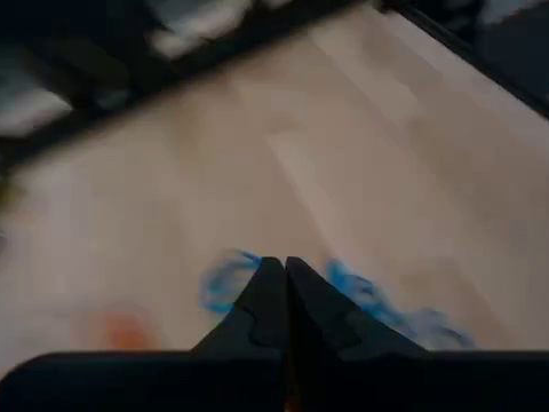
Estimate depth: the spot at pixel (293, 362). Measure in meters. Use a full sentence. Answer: Along the camera's viewing axis, the spot at pixel (293, 362) is 0.096 meters out.
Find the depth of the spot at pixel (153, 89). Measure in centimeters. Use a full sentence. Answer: The range from the camera to the spot at pixel (153, 89) is 56.1 centimeters.
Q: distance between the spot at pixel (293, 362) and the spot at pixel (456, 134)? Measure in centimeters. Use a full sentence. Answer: The Euclidean distance from the spot at pixel (293, 362) to the spot at pixel (456, 134) measures 36.3 centimeters.
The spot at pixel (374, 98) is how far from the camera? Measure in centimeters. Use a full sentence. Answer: From the viewpoint of this photo, the spot at pixel (374, 98) is 44.6 centimeters away.
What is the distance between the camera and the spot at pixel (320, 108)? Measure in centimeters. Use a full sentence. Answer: Relative to the camera, the spot at pixel (320, 108) sits at a depth of 46.0 centimeters.
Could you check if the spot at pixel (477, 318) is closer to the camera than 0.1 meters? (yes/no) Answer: No
